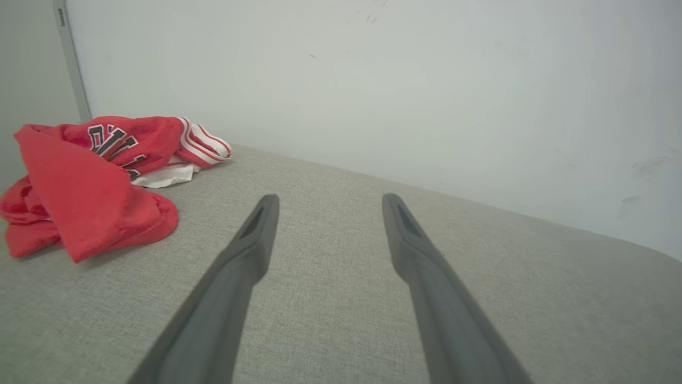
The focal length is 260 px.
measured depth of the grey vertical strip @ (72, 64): 62.9 cm
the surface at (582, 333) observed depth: 25.5 cm
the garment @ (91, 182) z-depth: 23.1 cm
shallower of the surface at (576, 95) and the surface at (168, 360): the surface at (168, 360)
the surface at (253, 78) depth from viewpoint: 61.2 cm
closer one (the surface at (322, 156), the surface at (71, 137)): the surface at (71, 137)
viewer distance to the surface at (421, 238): 8.0 cm
